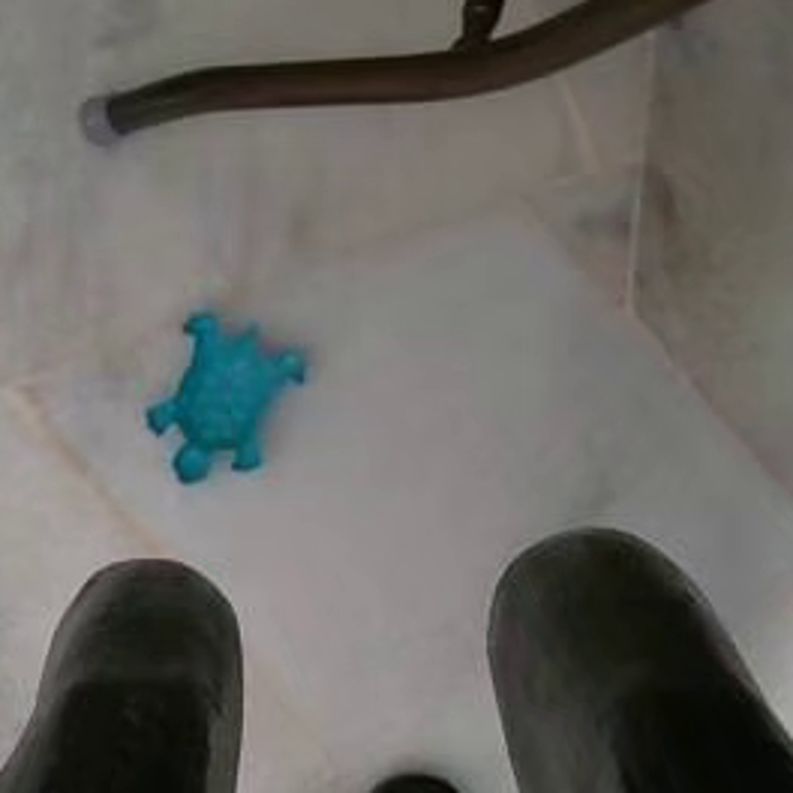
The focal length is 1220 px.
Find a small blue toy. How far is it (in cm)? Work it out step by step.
Position in the image: (229, 385)
Endpoints: (181, 475), (257, 328)
Size in pixels = √((257 − 181)² + (475 − 328)²) = 165 px
Actual size ≈ 9.2 cm
Distance = focal length × actual size ÷ size in pixels = 1220 × 9.2 ÷ 165 = 68.0 cm
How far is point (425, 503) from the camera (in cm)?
67.0
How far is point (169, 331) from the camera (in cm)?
67.5
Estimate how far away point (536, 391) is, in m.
0.680
